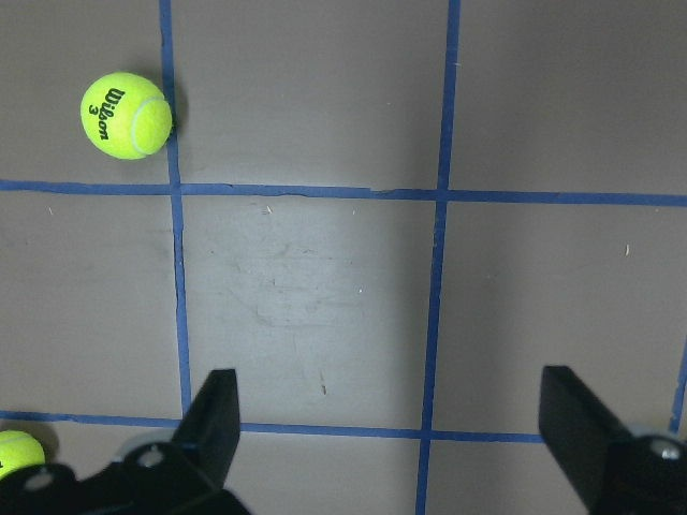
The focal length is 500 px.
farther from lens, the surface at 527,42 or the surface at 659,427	The surface at 659,427.
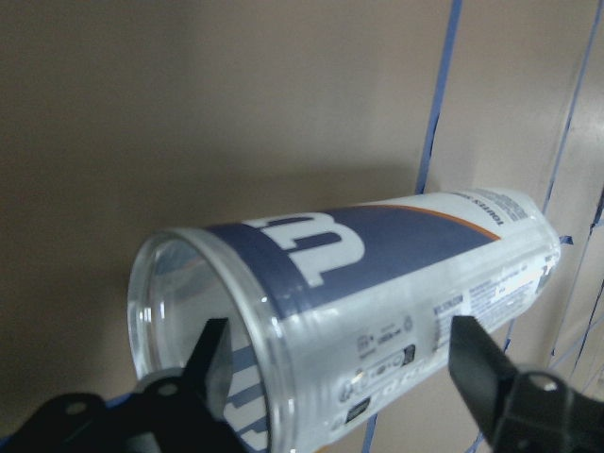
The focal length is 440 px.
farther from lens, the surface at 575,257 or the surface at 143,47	The surface at 575,257.
